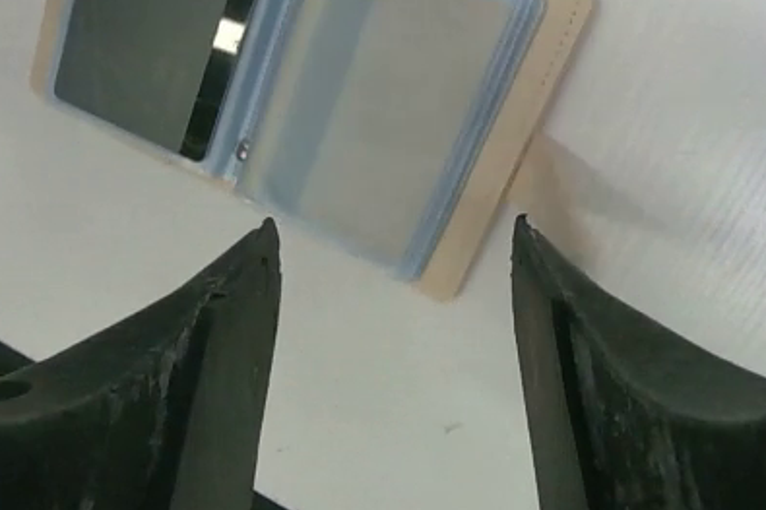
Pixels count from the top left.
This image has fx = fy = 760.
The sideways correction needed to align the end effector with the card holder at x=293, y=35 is 3.2 cm to the left.
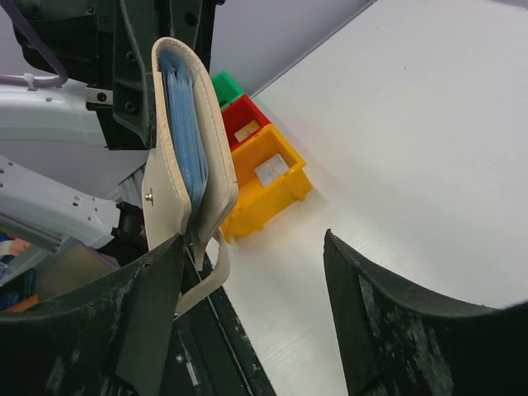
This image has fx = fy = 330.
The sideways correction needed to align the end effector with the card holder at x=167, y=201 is 3.3 cm to the left.
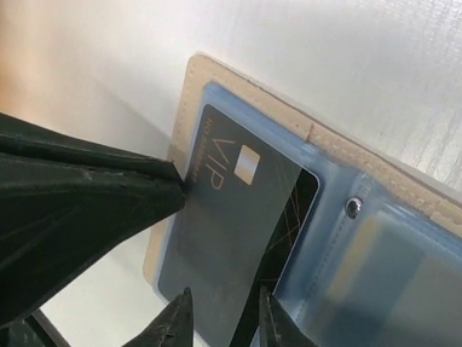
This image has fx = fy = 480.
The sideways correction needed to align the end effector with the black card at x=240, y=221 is 0.5 cm to the right.
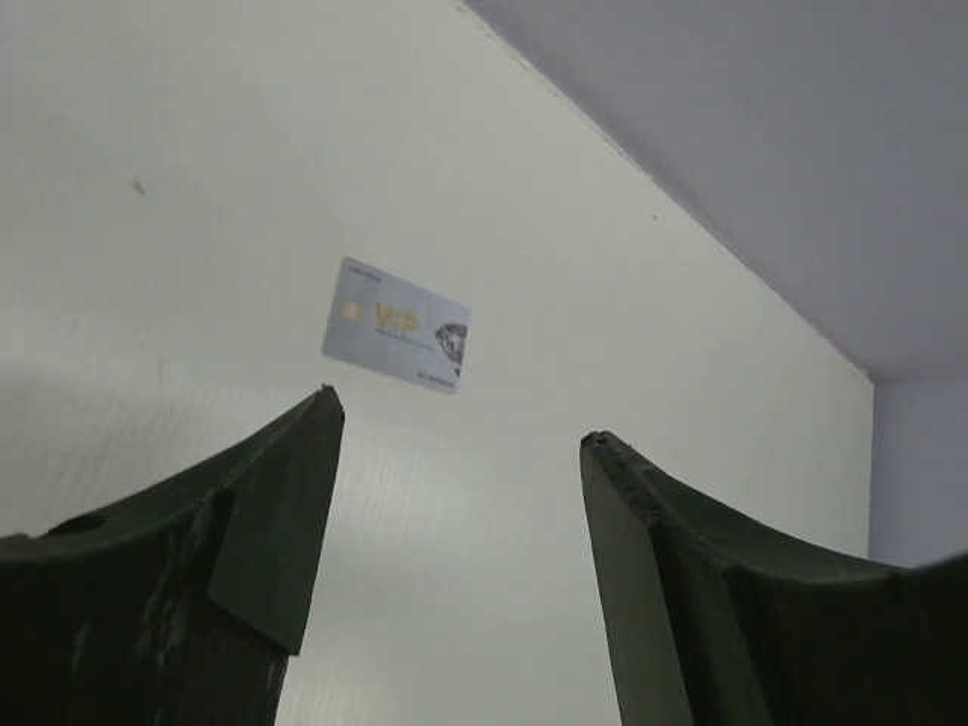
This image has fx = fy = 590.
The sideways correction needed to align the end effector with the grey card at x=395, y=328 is 4.3 cm to the left.
